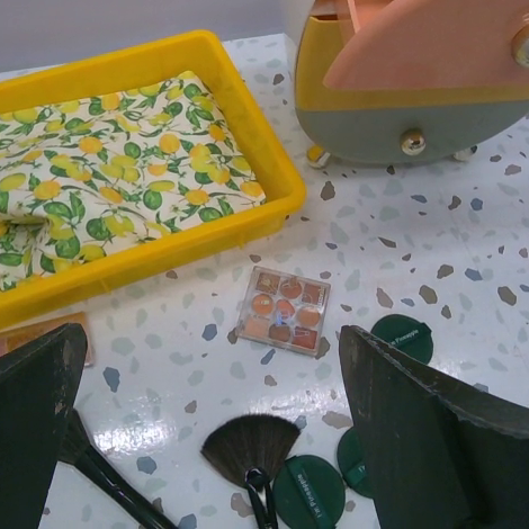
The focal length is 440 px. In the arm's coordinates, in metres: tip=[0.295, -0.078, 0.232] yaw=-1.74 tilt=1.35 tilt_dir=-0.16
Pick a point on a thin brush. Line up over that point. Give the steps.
Thin brush: at (249, 449)
Going straight down, the gripper lands at: (230, 429)
Error right in the picture ≈ 0.014 m
Error up in the picture ≈ -0.014 m
Picture right, in the arm's axes = (cos(yaw), sin(yaw)) = (cos(-1.74), sin(-1.74)) = (-0.168, -0.986)
Picture up, in the arm's axes = (-sin(yaw), cos(yaw)) = (0.986, -0.168)
Move = error right × picture right + error up × picture up = 0.014 × (-0.168, -0.986) + (-0.014) × (0.986, -0.168) = (-0.016, -0.011) m
New position = tip + move = (0.295, -0.078) + (-0.016, -0.011) = (0.279, -0.089) m
Length of the move = √((-0.016)² + (-0.011)²) = 0.019 m
Lined up to begin with (within 0.02 m)? 0.019 < 0.02, so yes
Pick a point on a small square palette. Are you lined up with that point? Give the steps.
Small square palette: at (285, 304)
Going straight down, the gripper lands at: (230, 429)
Error right in the picture ≈ 0.047 m
Error up in the picture ≈ 0.102 m
Picture right, in the arm's axes = (cos(yaw), sin(yaw)) = (cos(-1.74), sin(-1.74)) = (-0.168, -0.986)
Picture up, in the arm's axes = (-sin(yaw), cos(yaw)) = (0.986, -0.168)
Move = error right × picture right + error up × picture up = 0.047 × (-0.168, -0.986) + 0.102 × (0.986, -0.168) = (0.093, -0.063) m
New position = tip + move = (0.295, -0.078) + (0.093, -0.063) = (0.388, -0.141) m
Length of the move = √(0.093² + (-0.063)²) = 0.112 m
Lined up (within 0.02 m)? 0.112 ≥ 0.02, so no
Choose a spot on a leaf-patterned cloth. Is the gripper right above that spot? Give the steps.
Leaf-patterned cloth: at (34, 191)
Going straight down, the gripper lands at: (230, 429)
Error right in the picture ≈ -0.160 m
Error up in the picture ≈ 0.176 m
Picture right, in the arm's axes = (cos(yaw), sin(yaw)) = (cos(-1.74), sin(-1.74)) = (-0.168, -0.986)
Picture up, in the arm's axes = (-sin(yaw), cos(yaw)) = (0.986, -0.168)
Move = error right × picture right + error up × picture up = -0.160 × (-0.168, -0.986) + 0.176 × (0.986, -0.168) = (0.200, 0.128) m
New position = tip + move = (0.295, -0.078) + (0.200, 0.128) = (0.495, 0.050) m
Length of the move = √(0.200² + 0.128²) = 0.237 m
Lined up (within 0.02 m)? 0.237 ≥ 0.02, so no
